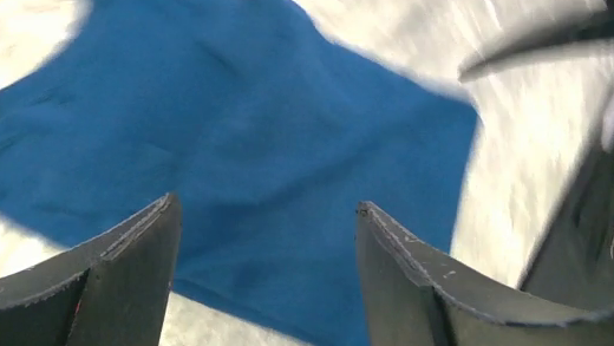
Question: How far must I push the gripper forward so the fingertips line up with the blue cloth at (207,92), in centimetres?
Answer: 19.5 centimetres

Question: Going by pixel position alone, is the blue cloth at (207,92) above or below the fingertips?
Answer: Above

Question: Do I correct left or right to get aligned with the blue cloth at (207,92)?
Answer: Left

